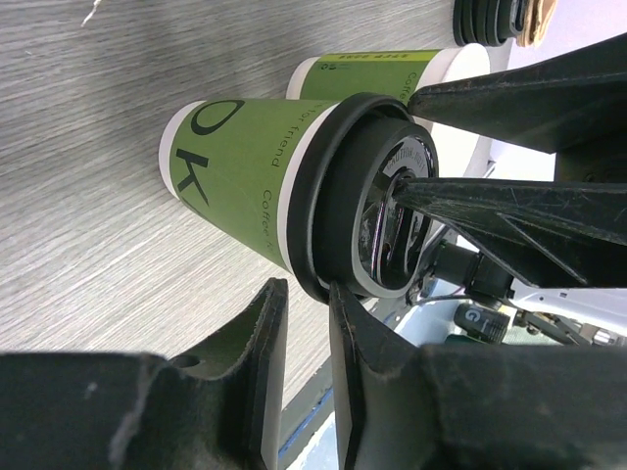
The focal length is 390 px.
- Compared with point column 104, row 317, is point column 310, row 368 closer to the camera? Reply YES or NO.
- NO.
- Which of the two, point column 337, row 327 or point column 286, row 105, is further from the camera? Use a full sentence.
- Of point column 337, row 327 and point column 286, row 105, the one farther from the camera is point column 286, row 105.
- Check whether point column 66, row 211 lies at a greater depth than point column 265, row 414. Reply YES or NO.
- YES.
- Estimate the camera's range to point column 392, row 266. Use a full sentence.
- In this image, the depth of point column 392, row 266 is roughly 0.164 m.
